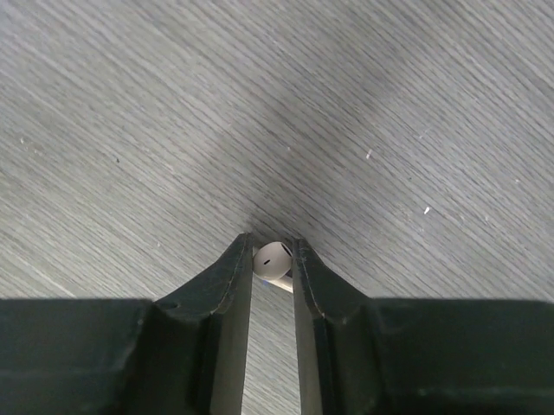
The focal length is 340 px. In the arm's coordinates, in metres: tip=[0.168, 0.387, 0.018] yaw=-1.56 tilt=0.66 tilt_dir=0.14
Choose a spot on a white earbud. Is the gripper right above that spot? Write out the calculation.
White earbud: at (273, 258)
Spot straight below the gripper: (271, 247)
Offset right in the picture ≈ 0.002 m
Offset up in the picture ≈ -0.003 m
Picture right, in the arm's axes = (cos(yaw), sin(yaw)) = (cos(-1.56), sin(-1.56)) = (0.011, -1.000)
Picture up, in the arm's axes = (-sin(yaw), cos(yaw)) = (1.000, 0.011)
Move = offset right × picture right + offset up × picture up = 0.002 × (0.011, -1.000) + (-0.003) × (1.000, 0.011) = (-0.003, -0.002) m
Goal = tip + move = (0.168, 0.387) + (-0.003, -0.002) = (0.165, 0.385) m
Distance to move = √((-0.003)² + (-0.002)²) = 0.004 m
Lined up (within 0.02 m)? 0.004 < 0.02, so yes
